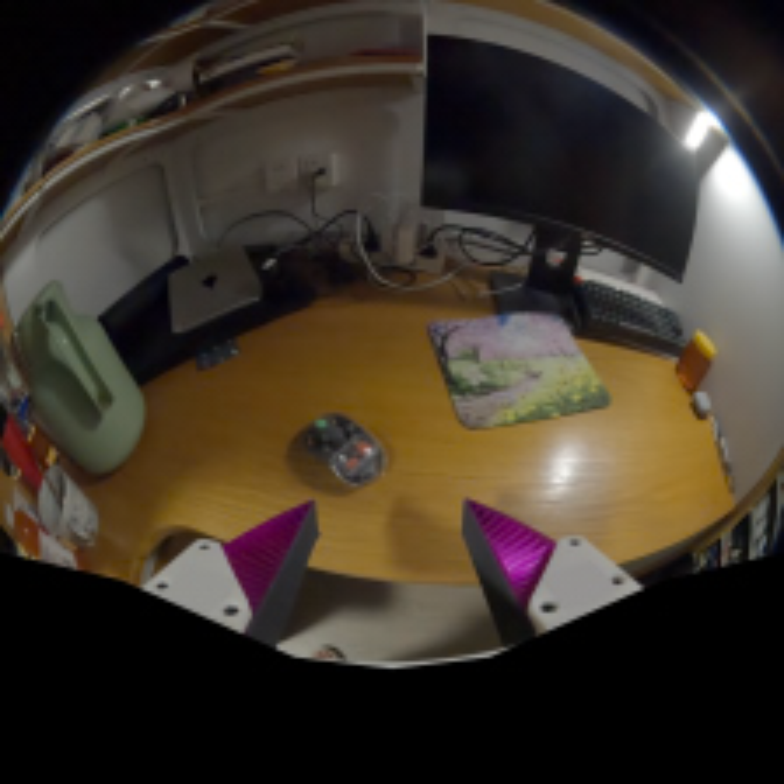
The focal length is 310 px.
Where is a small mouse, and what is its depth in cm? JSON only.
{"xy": [358, 460], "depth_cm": 30.7}
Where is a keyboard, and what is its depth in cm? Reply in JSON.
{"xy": [610, 313], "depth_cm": 46.6}
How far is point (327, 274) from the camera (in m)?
0.61
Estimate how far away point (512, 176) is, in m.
0.34
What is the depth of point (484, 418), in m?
0.37
